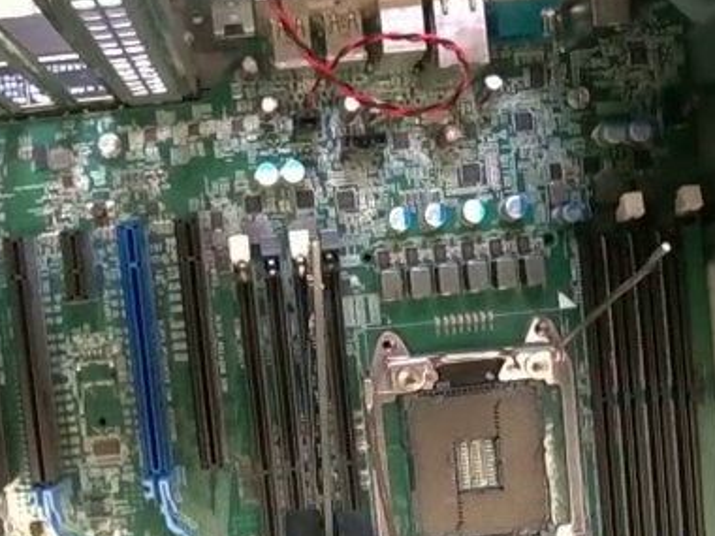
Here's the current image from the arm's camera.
Distance, the surface at (614, 115) to the surface at (518, 380)? Give it in centimeters. Leave out the unit.
Answer:
10.4
depth of the surface at (603, 298)
Give it in centimeters. Leave out the unit.
Answer:
28.4
Is the surface at (659, 363) more than 38 cm from where the picture was taken?
Answer:
no
How far is it from the surface at (525, 480) over to the surface at (659, 363)? Give it in centimeters. Leave out the unit.
Answer:
6.5
Judging from the image, how far is the surface at (253, 441) from the surface at (285, 192)? Give it in centimeters. Leave out the unit.
Answer:
9.2
Tell me the distance from the viewpoint to the surface at (253, 441). Give it in centimeters. Leave out the unit.
Answer:
26.5
From this vantage point, how far off is the surface at (525, 480)? Give it in centimeters. Leave out the unit.
Answer:
27.8
Depth of the surface at (614, 115) from the viewer? Give it in centimeters. Leave out the unit.
Answer:
28.9
